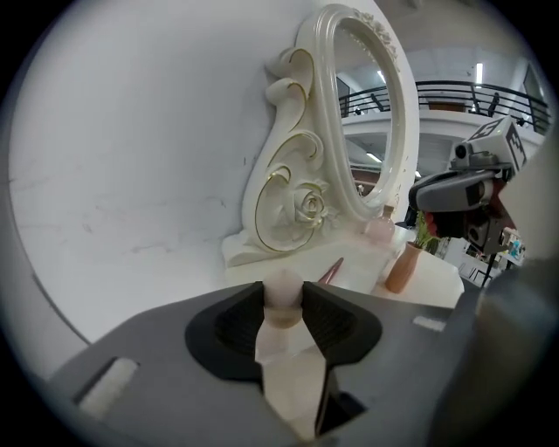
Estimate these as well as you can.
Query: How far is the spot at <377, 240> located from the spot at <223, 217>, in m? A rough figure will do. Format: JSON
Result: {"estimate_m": 0.42}
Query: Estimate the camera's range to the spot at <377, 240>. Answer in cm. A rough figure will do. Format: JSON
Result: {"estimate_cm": 35}
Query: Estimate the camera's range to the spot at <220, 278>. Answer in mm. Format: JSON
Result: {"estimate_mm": 212}
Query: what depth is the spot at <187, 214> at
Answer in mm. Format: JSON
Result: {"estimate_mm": 156}
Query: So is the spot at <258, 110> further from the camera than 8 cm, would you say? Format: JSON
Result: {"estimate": true}
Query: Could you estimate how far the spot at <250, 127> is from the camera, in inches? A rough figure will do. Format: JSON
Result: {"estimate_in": 6}
